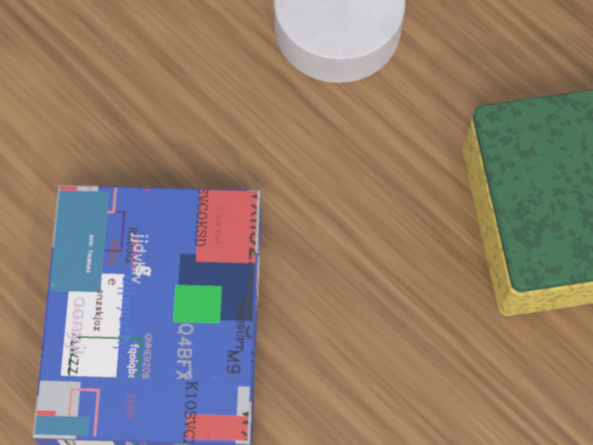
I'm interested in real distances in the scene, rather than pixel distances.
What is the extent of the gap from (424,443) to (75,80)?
19.5 centimetres

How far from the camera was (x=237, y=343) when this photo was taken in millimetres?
432

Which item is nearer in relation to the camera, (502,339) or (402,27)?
(502,339)

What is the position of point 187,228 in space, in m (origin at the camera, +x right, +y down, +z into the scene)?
(-0.038, 0.002, 0.447)

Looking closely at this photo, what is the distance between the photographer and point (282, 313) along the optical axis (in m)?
0.465

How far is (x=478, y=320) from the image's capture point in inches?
18.31

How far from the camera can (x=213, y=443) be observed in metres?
0.422

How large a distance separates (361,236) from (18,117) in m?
0.141

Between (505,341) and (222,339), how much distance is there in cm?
10.6

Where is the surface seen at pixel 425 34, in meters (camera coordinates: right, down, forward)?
(0.052, -0.075, 0.508)

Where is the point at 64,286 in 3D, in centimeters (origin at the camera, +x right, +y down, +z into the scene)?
(-8.0, 2.2, 43.9)

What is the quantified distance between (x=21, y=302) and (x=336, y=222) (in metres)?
0.120

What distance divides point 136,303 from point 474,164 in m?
0.134

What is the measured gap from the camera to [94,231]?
1.464ft

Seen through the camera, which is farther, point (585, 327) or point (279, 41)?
point (279, 41)

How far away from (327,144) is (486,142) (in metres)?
0.067

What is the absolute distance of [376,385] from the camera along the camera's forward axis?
456 millimetres

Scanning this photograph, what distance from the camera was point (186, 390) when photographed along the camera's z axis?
426 mm

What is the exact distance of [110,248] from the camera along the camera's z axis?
44.4 centimetres

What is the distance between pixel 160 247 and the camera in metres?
0.444
